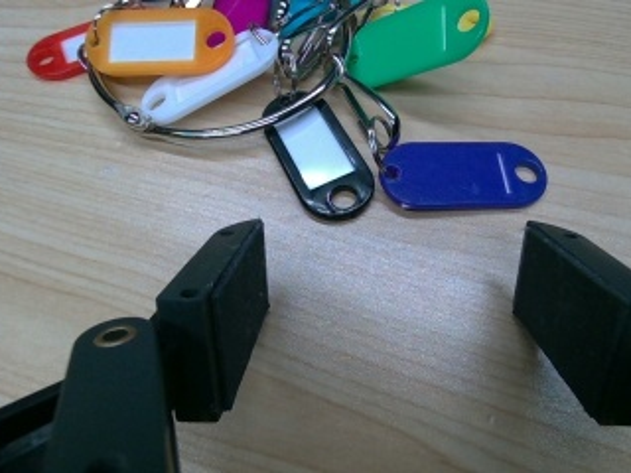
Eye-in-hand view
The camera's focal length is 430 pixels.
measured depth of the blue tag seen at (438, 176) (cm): 12.2
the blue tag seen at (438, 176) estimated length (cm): 4.7
